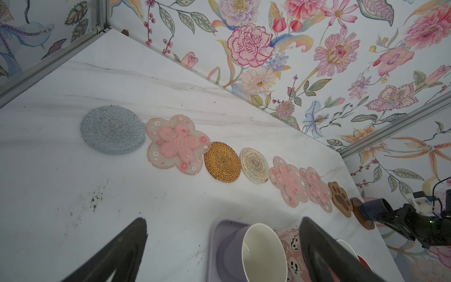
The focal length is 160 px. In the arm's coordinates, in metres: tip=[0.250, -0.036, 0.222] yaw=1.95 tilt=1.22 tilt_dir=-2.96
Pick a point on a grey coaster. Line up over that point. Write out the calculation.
Grey coaster: at (111, 132)
Going straight down, the gripper lands at: (153, 262)
Offset right in the picture ≈ -0.127 m
Offset up in the picture ≈ 0.182 m
Picture right, in the arm's axes = (cos(yaw), sin(yaw)) = (cos(1.95), sin(1.95)) = (-0.370, 0.929)
Picture up, in the arm's axes = (-sin(yaw), cos(yaw)) = (-0.929, -0.370)
Move = offset right · picture right + offset up · picture up = -0.127 · (-0.370, 0.929) + 0.182 · (-0.929, -0.370) = (-0.122, -0.185) m
Goal = tip + move = (0.250, -0.036) + (-0.122, -0.185) = (0.128, -0.221) m
Length of the move = √((-0.122)² + (-0.185)²) = 0.222 m
Lined up to begin with (within 0.02 m)? 0.222 ≥ 0.02, so no
